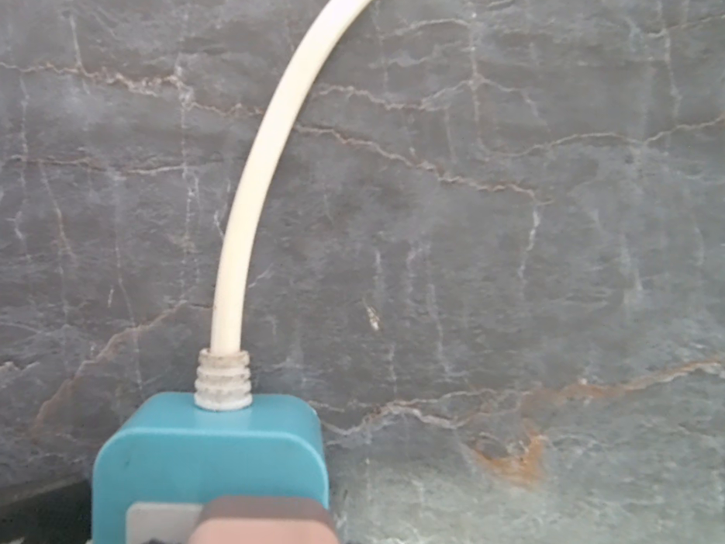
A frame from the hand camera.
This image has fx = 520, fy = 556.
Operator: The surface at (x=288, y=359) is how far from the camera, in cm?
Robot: Roughly 13.4 centimetres
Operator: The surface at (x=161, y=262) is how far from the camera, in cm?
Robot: Roughly 13.0 centimetres
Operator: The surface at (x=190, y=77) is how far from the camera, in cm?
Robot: Roughly 13.2 centimetres
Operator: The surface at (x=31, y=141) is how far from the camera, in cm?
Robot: Roughly 12.6 centimetres
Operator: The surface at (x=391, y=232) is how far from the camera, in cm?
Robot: Roughly 13.8 centimetres
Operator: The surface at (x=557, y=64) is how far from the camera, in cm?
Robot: Roughly 14.3 centimetres
